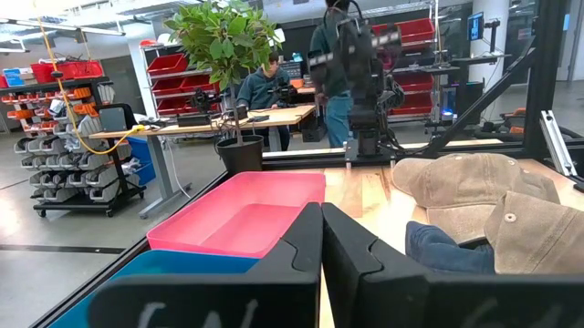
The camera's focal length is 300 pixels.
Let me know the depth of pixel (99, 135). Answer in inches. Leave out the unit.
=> 97.7
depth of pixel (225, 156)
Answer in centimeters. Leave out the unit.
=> 74.0
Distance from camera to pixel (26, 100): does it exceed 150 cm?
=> Yes
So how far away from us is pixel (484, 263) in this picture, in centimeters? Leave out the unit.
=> 30.3
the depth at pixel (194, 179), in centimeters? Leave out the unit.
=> 325.5
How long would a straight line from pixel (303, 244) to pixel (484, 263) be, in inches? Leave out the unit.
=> 12.3
